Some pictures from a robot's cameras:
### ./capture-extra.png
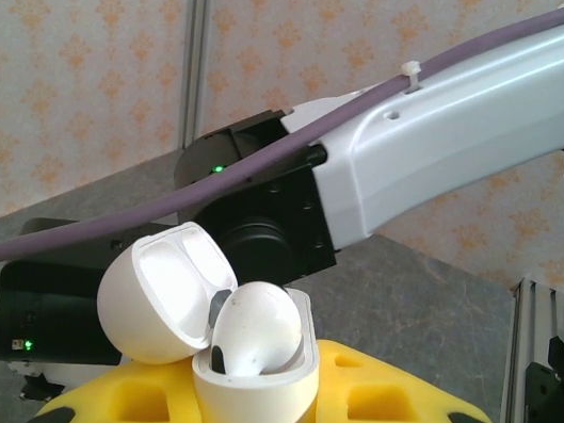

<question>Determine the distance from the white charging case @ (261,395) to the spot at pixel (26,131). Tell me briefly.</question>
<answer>Looks like 70.1 centimetres.</answer>
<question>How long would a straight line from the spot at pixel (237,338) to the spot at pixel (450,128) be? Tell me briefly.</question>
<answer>Close to 15.2 centimetres.</answer>
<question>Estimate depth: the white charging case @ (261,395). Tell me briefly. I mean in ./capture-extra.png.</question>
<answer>Depth: 6.1 centimetres.</answer>
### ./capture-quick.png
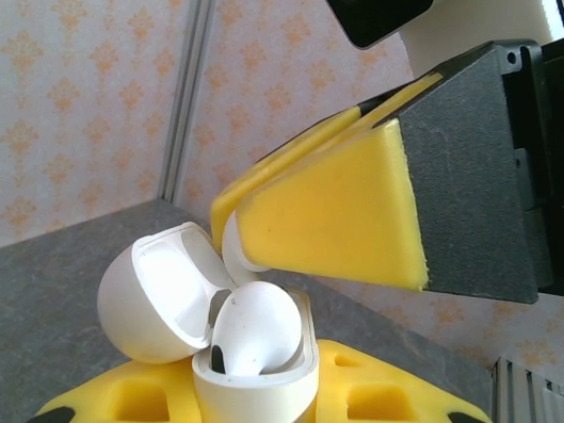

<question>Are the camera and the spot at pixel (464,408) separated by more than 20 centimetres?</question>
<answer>No</answer>
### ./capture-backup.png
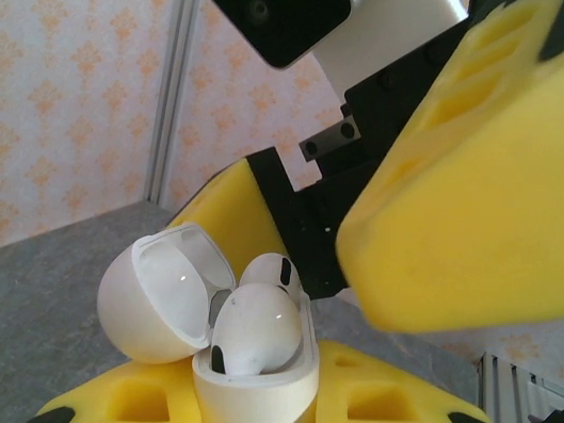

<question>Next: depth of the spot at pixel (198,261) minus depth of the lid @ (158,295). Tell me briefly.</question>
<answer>2.4 centimetres more distance.</answer>
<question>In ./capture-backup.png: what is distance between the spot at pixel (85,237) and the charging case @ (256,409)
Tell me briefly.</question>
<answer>~72.8 centimetres</answer>
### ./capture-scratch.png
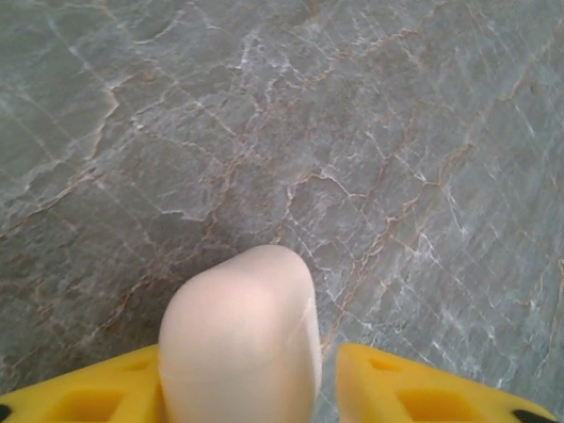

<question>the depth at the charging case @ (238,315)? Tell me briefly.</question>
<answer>Roughly 7.1 centimetres.</answer>
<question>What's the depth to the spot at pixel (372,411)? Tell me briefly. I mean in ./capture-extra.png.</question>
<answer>7.5 centimetres.</answer>
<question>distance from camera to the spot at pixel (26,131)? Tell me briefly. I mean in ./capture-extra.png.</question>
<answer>It's roughly 62.1 centimetres from the lens.</answer>
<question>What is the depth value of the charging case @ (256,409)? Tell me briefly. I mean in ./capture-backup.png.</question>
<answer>Maybe 6.2 centimetres.</answer>
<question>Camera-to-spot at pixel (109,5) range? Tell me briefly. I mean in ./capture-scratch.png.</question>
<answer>10.5 centimetres.</answer>
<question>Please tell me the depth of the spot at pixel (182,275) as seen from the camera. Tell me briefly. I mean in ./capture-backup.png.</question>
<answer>About 8.0 centimetres.</answer>
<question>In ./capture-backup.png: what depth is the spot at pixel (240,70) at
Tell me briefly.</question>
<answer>Roughly 79.4 centimetres from the viewpoint.</answer>
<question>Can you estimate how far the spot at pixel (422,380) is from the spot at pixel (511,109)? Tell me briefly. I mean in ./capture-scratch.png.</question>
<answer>Around 17.5 centimetres.</answer>
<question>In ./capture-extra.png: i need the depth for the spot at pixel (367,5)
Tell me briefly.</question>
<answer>I'd estimate 69.7 centimetres.</answer>
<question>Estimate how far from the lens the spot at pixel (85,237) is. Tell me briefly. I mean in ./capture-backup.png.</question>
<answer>About 70.7 centimetres.</answer>
